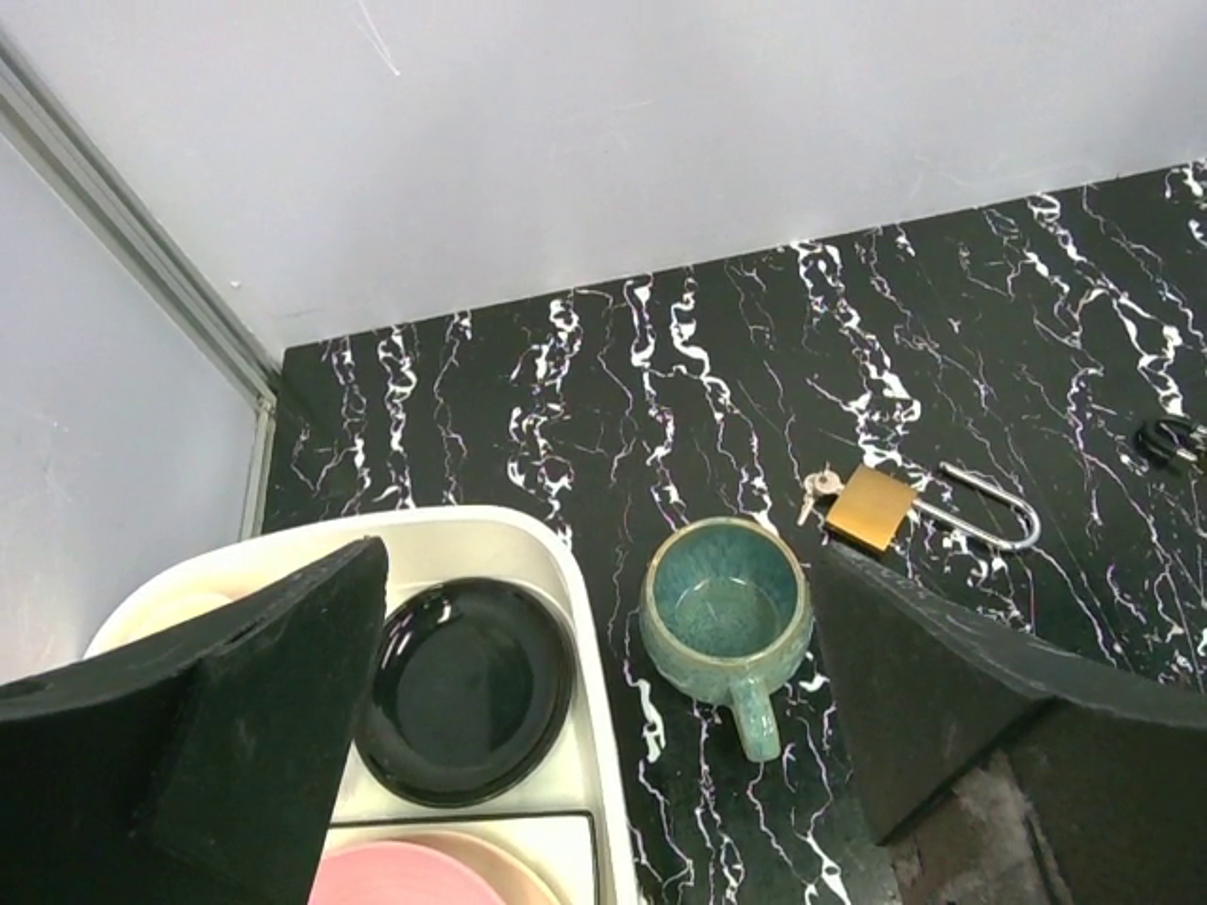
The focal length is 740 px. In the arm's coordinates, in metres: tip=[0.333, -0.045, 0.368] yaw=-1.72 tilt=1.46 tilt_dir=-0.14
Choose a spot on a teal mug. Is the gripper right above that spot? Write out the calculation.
Teal mug: at (727, 613)
Spot straight below the gripper: (685, 816)
Error right in the image ≈ 0.035 m
Error up in the image ≈ 0.124 m
Image right, in the arm's axes = (cos(yaw), sin(yaw)) = (cos(-1.72), sin(-1.72)) = (-0.149, -0.989)
Image up, in the arm's axes = (-sin(yaw), cos(yaw)) = (0.989, -0.149)
Move = error right × image right + error up × image up = 0.035 × (-0.149, -0.989) + 0.124 × (0.989, -0.149) = (0.117, -0.053) m
New position = tip + move = (0.333, -0.045) + (0.117, -0.053) = (0.450, -0.098) m
Length of the move = √(0.117² + (-0.053)²) = 0.128 m
Lined up (within 0.02 m)? 0.128 ≥ 0.02, so no
